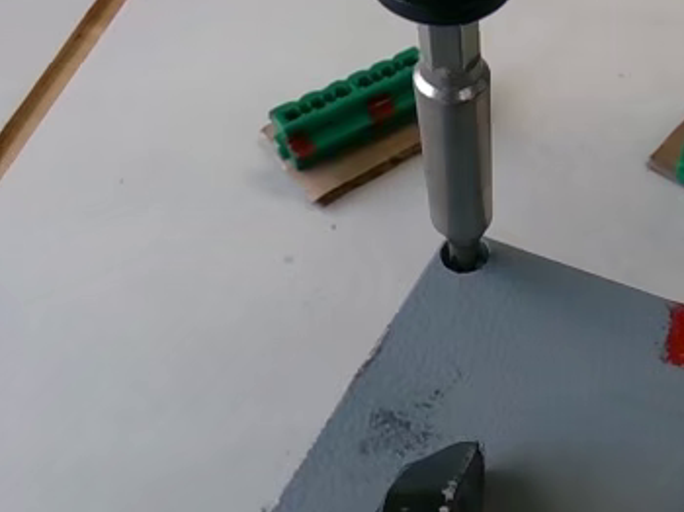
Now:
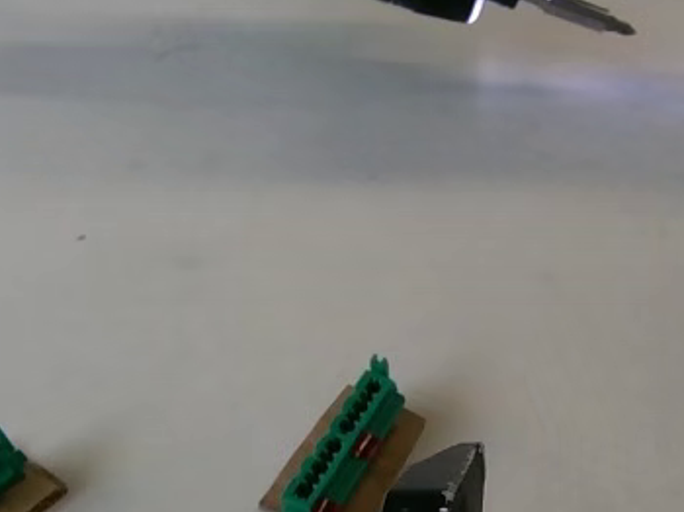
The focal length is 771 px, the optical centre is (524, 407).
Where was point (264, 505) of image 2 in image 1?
[654, 160]
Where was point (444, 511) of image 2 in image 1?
on the gripper
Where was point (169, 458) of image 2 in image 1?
[568, 107]
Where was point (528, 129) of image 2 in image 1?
out of view
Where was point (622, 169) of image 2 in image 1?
out of view
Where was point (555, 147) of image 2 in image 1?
out of view
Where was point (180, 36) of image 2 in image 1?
out of view
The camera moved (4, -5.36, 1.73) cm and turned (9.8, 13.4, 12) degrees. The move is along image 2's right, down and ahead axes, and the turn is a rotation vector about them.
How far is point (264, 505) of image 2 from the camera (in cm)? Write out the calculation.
Same point in image 1: (654, 160)
Lens distortion: small
Without the rotation = (654, 160) rotated by (-9.8, -13.4, -12) degrees = (433, 298)
Disparity in y = 298 - 505 = -207 px
Pixels from centre = 298 - 407 = -109 px
Depth = (focal length × move down - pixels from centre × move ahead) / disparity = (771 × (-5.36) - (-109) × 1.73) / (-207) = (-4132.56 - (-188.57)) / (-207) = -3943.99 / (-207) = 19.1 cm
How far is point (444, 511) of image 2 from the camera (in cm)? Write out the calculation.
Same point in image 1: it moves with the camera, so can't triangulate
Depth by eye ≈ 7.6 cm
